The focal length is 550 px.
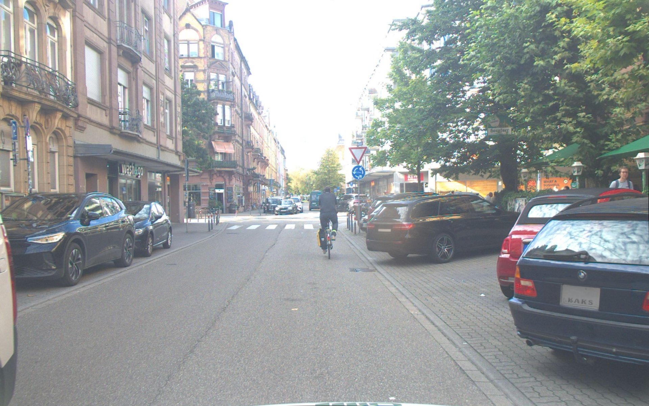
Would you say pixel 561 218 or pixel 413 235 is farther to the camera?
pixel 413 235

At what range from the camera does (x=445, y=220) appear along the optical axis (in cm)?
1277

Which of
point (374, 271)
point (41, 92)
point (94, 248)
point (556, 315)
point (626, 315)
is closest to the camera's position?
point (626, 315)

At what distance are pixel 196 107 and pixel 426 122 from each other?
113ft

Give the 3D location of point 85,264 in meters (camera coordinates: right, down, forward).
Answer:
(-4.52, 1.13, 10.11)

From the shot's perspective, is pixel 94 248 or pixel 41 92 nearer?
pixel 94 248

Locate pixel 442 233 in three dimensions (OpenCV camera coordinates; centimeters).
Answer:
(260, 76, 1263)

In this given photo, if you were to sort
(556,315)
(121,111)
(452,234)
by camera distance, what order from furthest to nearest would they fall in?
(121,111), (452,234), (556,315)

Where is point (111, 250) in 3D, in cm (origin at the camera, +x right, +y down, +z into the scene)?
(-452, 100, 1132)

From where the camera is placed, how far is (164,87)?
3074 centimetres

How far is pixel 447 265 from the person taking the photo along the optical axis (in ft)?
39.8

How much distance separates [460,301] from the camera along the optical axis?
8.02m

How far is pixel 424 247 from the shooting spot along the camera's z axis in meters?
12.2

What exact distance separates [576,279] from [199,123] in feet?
159

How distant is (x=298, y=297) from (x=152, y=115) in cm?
2321

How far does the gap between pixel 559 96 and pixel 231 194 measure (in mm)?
45062

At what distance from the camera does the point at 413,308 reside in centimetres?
771

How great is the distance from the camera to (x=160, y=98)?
98.2 feet

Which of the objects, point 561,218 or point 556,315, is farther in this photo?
point 561,218

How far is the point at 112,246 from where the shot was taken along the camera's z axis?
11273 mm

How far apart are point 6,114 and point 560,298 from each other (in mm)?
15141

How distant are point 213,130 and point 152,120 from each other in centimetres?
2283

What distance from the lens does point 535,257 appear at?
4.73 m
